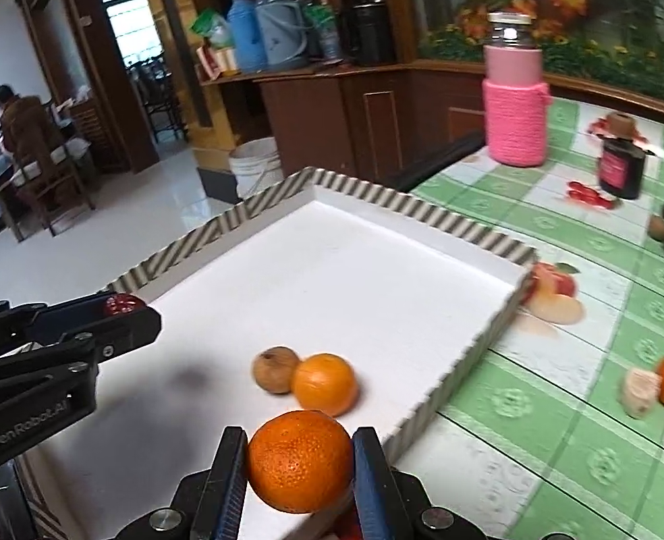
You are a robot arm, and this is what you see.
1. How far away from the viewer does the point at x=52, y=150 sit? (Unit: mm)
2542 mm.
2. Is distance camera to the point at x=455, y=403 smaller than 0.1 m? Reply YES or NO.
NO.
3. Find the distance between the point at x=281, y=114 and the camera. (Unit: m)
1.626 m.
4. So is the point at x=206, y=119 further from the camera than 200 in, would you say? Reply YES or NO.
NO.
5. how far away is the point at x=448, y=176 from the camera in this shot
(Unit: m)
0.455 m.
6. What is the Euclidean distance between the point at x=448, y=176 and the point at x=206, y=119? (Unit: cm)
196.3 cm.
